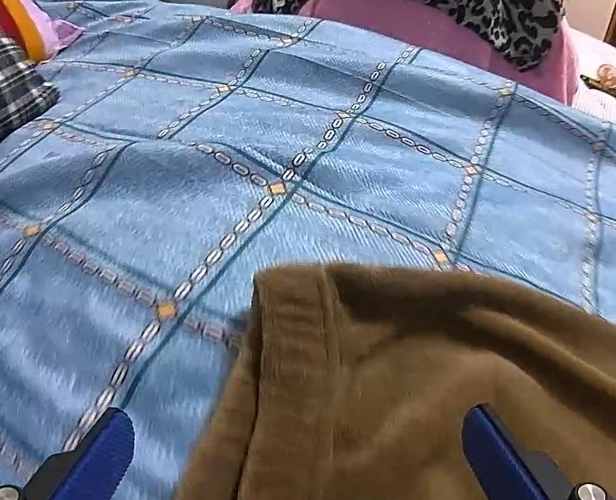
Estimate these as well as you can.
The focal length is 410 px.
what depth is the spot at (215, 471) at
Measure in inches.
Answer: It's roughly 6.1 inches from the lens.
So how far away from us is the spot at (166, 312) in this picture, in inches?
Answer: The camera is 9.1 inches from the spot at (166, 312).
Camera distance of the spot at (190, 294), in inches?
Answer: 9.5 inches.
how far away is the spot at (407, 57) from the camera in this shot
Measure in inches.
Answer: 17.6 inches from the camera.
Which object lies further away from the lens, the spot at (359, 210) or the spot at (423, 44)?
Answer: The spot at (423, 44) is the farther one.
